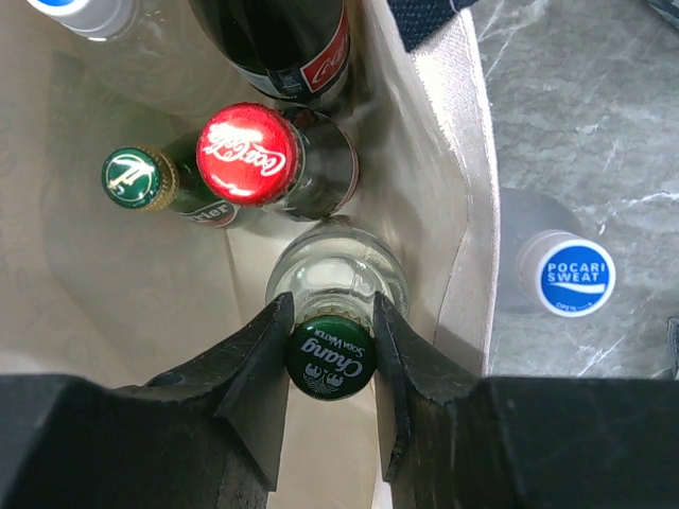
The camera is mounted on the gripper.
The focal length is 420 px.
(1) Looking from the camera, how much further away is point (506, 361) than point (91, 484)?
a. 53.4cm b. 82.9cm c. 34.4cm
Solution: c
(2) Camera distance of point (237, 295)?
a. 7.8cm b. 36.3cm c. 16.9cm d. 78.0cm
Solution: b
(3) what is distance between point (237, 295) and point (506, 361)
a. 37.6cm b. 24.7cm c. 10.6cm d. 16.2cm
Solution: b
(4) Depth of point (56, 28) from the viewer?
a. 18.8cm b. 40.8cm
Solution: a
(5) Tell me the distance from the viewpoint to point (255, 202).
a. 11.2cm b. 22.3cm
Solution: a
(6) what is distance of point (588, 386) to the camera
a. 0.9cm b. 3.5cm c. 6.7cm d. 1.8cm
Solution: b
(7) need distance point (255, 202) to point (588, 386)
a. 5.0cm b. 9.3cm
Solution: b
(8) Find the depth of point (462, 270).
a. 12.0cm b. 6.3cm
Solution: a
